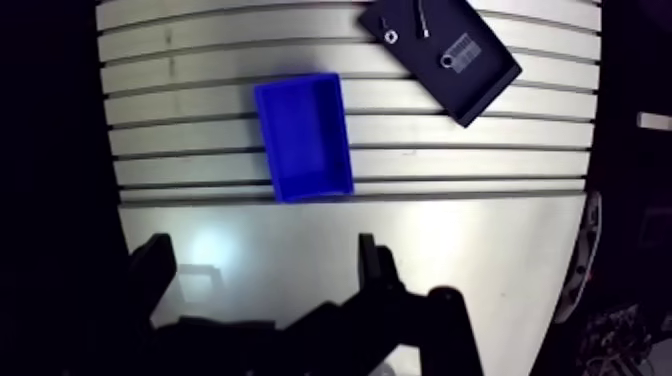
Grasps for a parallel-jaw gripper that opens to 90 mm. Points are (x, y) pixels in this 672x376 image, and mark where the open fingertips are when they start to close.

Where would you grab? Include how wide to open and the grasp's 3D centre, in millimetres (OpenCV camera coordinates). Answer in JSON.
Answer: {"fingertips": [[261, 146], [283, 143]], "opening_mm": 28, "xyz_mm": [-77, -69, 491]}

